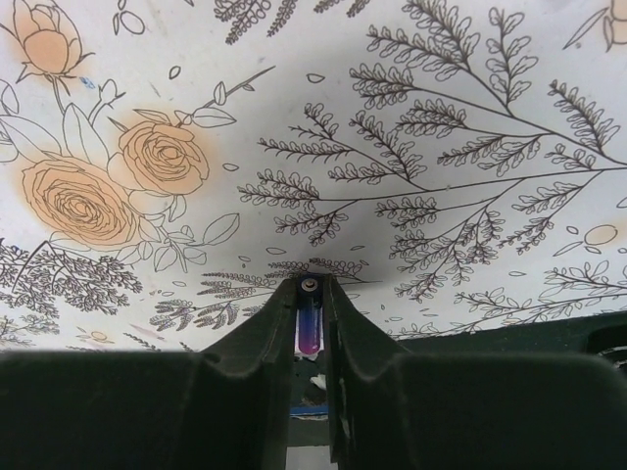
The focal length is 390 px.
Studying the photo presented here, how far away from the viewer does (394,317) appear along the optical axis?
0.16 m

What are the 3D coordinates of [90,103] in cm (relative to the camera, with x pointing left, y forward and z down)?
(6.2, 10.5, -3.8)

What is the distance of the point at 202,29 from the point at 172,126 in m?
0.03

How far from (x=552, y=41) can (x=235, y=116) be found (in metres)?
0.08

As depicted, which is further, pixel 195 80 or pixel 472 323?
pixel 472 323

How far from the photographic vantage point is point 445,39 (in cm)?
8.7

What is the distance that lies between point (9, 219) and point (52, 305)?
0.06m

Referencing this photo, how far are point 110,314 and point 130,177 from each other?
0.289 feet

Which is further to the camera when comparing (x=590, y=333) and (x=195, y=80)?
(x=590, y=333)

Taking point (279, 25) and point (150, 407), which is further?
point (279, 25)

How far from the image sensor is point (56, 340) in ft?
0.66

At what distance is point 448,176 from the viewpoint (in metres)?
0.11

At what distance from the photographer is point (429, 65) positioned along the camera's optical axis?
0.09 meters

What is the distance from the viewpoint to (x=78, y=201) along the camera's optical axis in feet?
0.43

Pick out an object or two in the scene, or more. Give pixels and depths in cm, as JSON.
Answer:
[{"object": "purple-blue battery", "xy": [309, 330], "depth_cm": 15.5}]

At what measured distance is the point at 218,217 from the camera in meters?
0.13

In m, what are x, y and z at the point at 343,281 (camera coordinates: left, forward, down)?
(-0.011, 0.148, 0.016)

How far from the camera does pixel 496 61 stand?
3.50 inches
